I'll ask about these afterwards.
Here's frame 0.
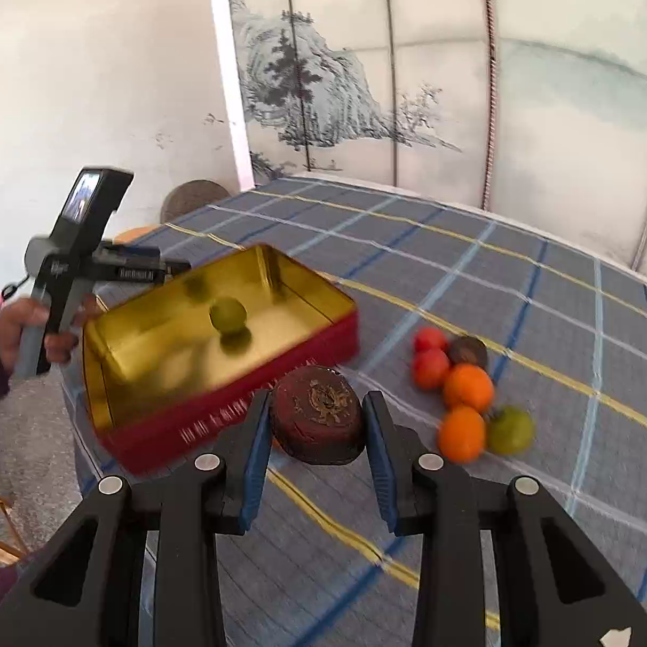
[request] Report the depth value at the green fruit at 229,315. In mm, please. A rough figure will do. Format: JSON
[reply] {"answer_mm": 310}
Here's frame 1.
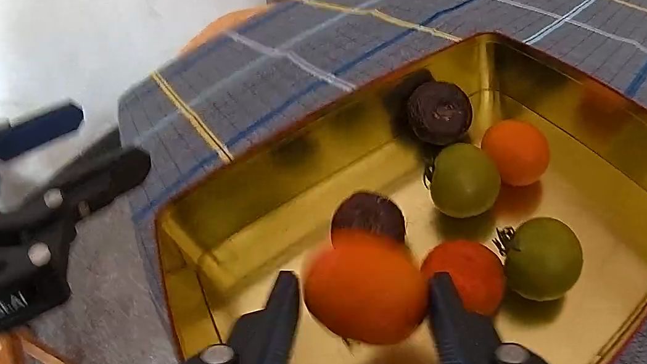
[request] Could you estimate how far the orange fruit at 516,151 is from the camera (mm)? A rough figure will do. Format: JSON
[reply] {"answer_mm": 181}
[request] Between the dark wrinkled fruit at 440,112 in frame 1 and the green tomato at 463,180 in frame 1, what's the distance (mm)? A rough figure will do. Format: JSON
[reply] {"answer_mm": 59}
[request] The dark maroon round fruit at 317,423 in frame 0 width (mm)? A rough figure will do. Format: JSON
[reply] {"answer_mm": 31}
